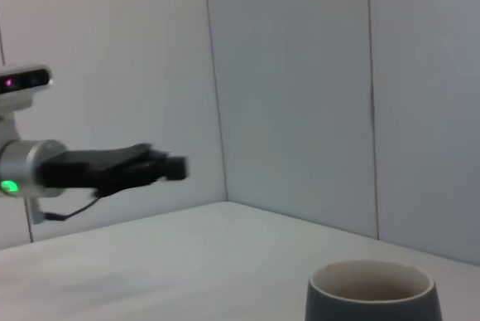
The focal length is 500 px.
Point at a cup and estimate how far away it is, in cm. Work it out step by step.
Location: (374, 313)
Edge pixels: (306, 312), (440, 312)
Apparent span = 440 - 306 = 134 px
Real span ≈ 8.1 cm
Distance from the camera = focal length * real span / apparent span = 500 * 8.1 / 134 = 30.2 cm
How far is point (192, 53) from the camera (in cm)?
96.3
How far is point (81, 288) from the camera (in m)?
0.61
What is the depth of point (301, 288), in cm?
54.8
